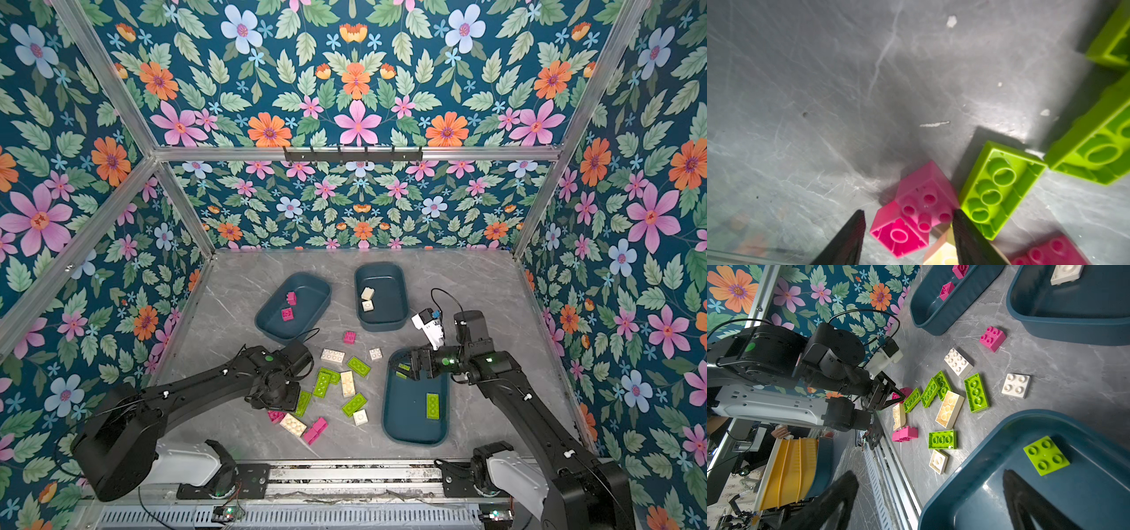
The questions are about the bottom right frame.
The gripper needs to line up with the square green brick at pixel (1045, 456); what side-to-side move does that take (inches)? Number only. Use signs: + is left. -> -5.3
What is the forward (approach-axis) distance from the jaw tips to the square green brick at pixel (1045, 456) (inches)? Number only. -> 2.2
